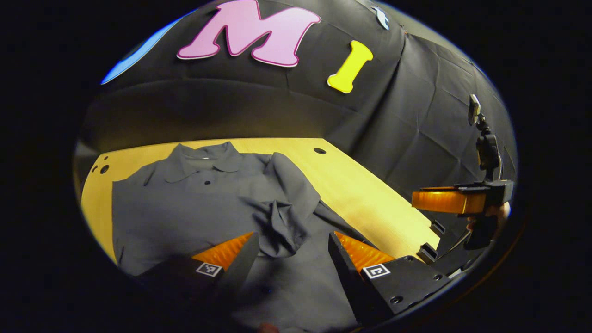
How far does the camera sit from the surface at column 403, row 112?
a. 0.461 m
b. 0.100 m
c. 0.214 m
a. 0.461 m
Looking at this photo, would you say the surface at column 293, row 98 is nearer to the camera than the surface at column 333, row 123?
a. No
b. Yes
b. Yes
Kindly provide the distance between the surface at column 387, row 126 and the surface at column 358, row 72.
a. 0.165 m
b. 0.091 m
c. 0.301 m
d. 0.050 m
c. 0.301 m
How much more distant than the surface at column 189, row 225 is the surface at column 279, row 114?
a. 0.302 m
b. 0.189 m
a. 0.302 m
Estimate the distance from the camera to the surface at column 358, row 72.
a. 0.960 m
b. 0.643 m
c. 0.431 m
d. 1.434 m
c. 0.431 m
